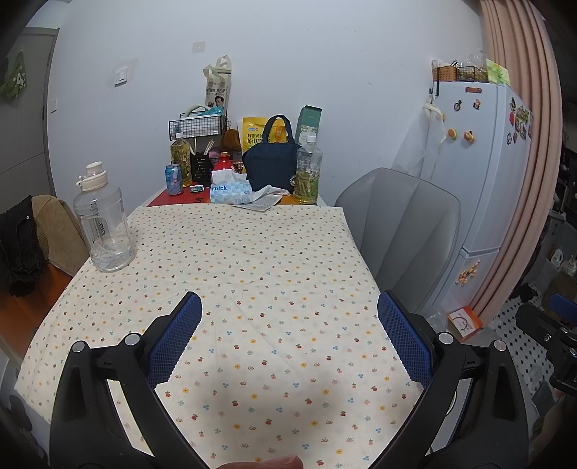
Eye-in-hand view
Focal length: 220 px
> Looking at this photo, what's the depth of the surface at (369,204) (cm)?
Around 77.5 cm.
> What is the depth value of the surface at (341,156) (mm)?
It's roughly 1123 mm from the lens.
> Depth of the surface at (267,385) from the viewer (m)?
I'd estimate 0.231 m.
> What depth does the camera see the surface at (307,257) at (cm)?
Depth: 48.9 cm.
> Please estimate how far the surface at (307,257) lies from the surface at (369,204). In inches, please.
Straight line: 16.3 in.
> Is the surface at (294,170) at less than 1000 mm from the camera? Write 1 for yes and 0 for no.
1
